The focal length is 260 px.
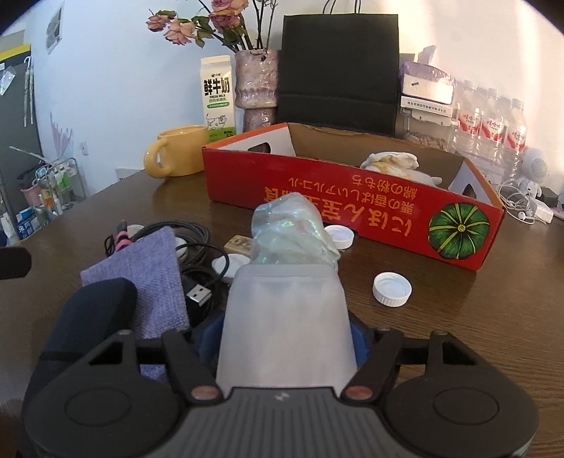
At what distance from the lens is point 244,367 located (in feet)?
0.294

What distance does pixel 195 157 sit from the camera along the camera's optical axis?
41.3 centimetres

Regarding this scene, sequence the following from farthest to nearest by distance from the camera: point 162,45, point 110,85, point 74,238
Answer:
point 110,85 → point 162,45 → point 74,238

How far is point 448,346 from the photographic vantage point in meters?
0.074

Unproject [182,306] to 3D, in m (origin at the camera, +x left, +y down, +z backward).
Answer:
(0.055, 0.029, -0.135)

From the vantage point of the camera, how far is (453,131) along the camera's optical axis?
15.88 inches

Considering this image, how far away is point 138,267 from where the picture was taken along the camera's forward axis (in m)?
0.173

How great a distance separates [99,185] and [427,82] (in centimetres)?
165.2

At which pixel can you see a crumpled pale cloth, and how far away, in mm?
(391,163), 273 mm

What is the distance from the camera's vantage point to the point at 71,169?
4.027 feet

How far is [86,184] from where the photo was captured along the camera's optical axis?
1.340 meters

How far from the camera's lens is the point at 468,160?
30.8 centimetres

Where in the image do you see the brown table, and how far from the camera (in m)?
(458, 317), 0.167 m

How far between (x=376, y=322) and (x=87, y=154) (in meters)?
1.703

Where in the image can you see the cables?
(154, 225)

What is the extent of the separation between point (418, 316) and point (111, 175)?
4.869 feet

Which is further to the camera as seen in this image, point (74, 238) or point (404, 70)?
point (404, 70)

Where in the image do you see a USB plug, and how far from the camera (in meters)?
[198,292], 0.156 meters

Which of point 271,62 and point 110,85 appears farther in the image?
point 110,85

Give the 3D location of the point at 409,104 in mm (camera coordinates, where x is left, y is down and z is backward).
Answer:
(-224, -264, -370)

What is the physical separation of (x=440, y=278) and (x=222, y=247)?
0.667 ft
